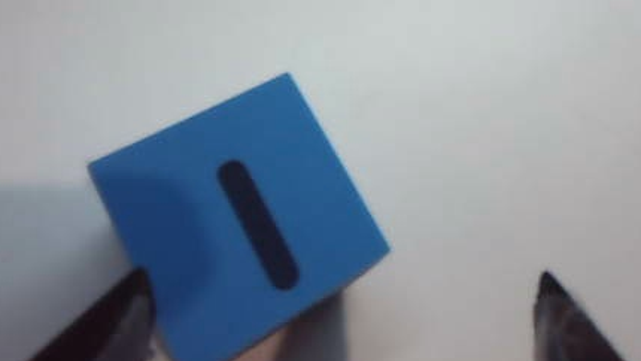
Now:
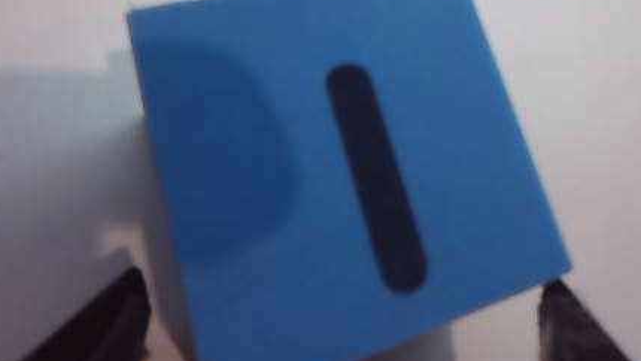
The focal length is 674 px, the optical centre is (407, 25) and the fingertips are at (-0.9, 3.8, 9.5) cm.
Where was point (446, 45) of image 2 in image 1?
[291, 133]
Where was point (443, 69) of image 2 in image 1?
[291, 149]
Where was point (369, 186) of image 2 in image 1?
[256, 233]
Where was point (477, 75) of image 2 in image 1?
[314, 147]
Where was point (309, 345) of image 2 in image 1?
[233, 331]
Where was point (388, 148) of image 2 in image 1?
[263, 207]
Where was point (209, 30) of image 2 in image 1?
[139, 163]
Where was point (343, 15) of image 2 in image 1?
[221, 131]
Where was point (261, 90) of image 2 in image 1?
[178, 191]
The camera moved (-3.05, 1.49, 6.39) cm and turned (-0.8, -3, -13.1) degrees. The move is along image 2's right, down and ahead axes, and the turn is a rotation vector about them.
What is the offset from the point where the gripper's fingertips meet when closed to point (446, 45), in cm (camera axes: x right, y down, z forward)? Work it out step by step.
Same point in image 1: (291, 133)
Lens distortion: small
Corrected for the turn = (291, 133) rotated by (0.8, 3, 13.1) degrees = (307, 98)
Disparity in x = 307 − 446 = -139 px
Pixels from centre = 307 − 407 = -100 px
Depth = (focal length × move right − pixels from centre × move ahead) ÷ disparity = (674 × (-3.05) − (-100) × 6.39) ÷ (-139) = (-2055.7 − (-639)) ÷ (-139) = -1416.7 ÷ (-139) = 10.2 cm
Right of the camera = (x − centre x) × depth ÷ focal length = (446 − 407) × 10.2 ÷ 674 = 0.6 cm
Down from the camera = (y − centre y) × depth ÷ focal length = (45 − 25) × 10.2 ÷ 674 = 0.3 cm
From the fingertips = (right, down, depth) − fingertips = (0.6, 0.3, 10.2) − (-0.9, 3.8, 9.5) = (1.5, -3.5, 0.7) cm
Between the fingers? no
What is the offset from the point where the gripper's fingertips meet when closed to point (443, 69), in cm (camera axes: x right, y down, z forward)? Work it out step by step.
Same point in image 1: (291, 149)
Lens distortion: small
Corrected for the turn = (291, 149) rotated by (0.8, 3, 13.1) degrees = (303, 113)
Disparity in x = 303 − 443 = -140 px
Pixels from centre = 303 − 407 = -104 px
Depth = (focal length × move right − pixels from centre × move ahead) ÷ disparity = (674 × (-3.05) − (-104) × 6.39) ÷ (-140) = (-2055.7 − (-664.56)) ÷ (-140) = -1391.14 ÷ (-140) = 9.9 cm
Right of the camera = (x − centre x) × depth ÷ focal length = (443 − 407) × 9.9 ÷ 674 = 0.5 cm
Down from the camera = (y − centre y) × depth ÷ focal length = (69 − 25) × 9.9 ÷ 674 = 0.6 cm
From the fingertips = (right, down, depth) − fingertips = (0.5, 0.6, 9.9) − (-0.9, 3.8, 9.5) = (1.4, -3.2, 0.4) cm
Between the fingers? no
